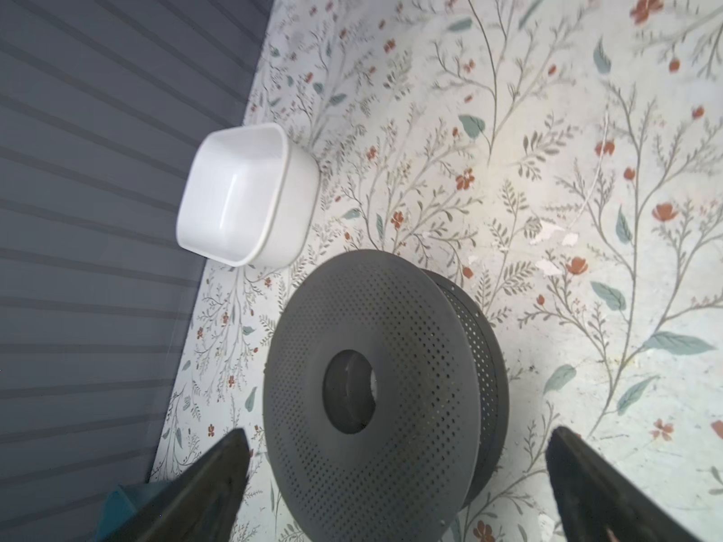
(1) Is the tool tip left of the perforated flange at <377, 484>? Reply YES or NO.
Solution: NO.
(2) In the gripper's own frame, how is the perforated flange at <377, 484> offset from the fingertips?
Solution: Left 1.2 centimetres, down 11.3 centimetres, forward 5.6 centimetres.
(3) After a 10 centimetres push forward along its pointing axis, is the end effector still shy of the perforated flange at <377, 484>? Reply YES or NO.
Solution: NO.
